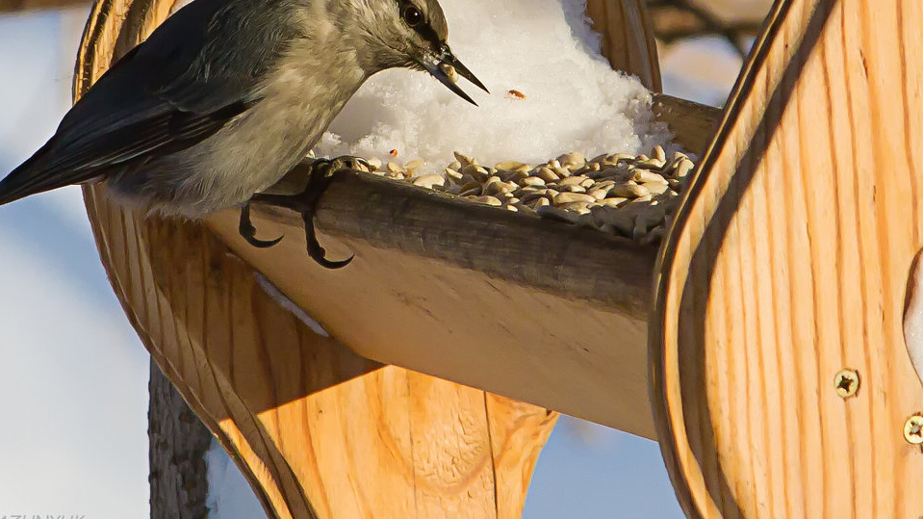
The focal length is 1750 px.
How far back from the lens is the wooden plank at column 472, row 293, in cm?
40.9 cm
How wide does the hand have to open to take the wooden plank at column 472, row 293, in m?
0.042 m
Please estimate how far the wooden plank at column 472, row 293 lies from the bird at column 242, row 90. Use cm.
9.4 cm
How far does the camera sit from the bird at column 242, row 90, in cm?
46.1 cm
